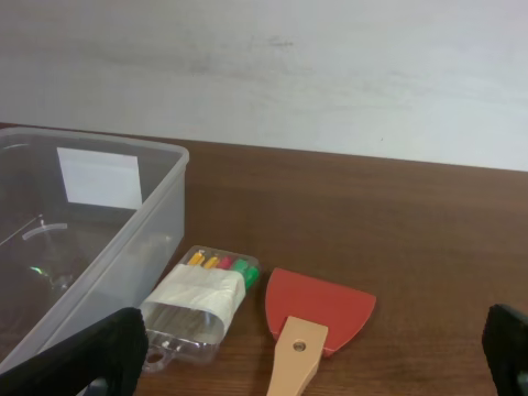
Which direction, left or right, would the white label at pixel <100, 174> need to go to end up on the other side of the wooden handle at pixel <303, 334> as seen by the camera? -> right
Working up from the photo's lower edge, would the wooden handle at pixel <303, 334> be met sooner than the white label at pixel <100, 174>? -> yes
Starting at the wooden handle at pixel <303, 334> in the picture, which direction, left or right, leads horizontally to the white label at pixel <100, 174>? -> left
